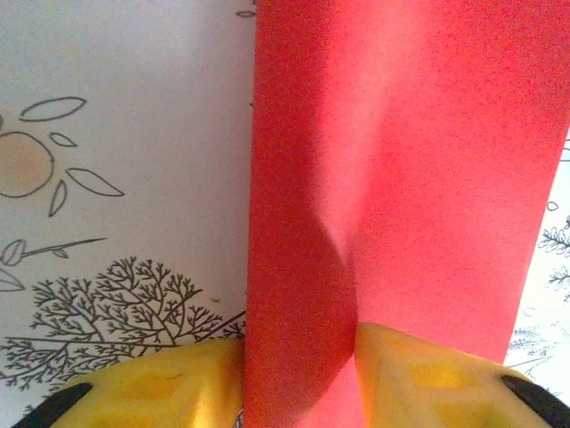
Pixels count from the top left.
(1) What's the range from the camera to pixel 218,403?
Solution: 0.076 metres.
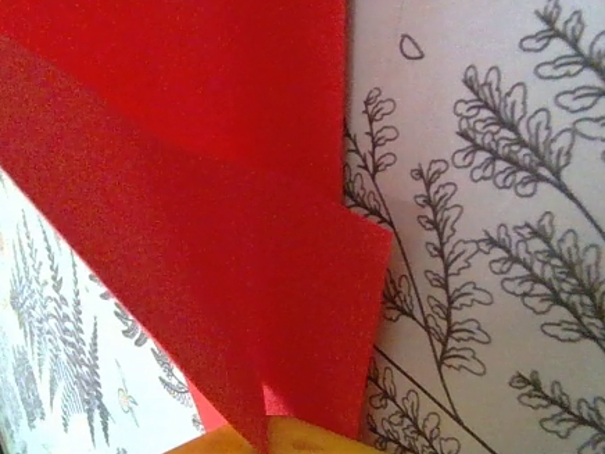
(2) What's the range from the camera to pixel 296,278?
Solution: 0.080 metres.
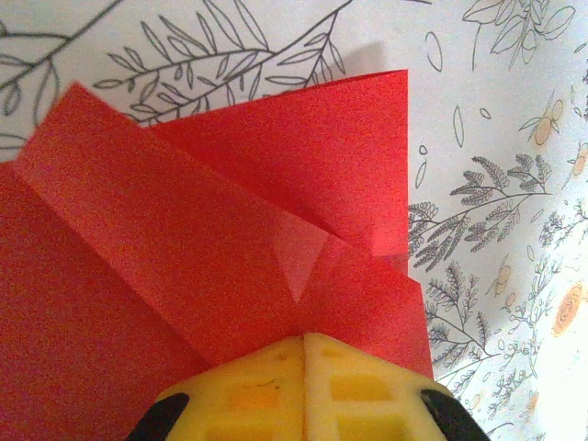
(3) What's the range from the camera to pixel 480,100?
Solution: 0.108 metres.
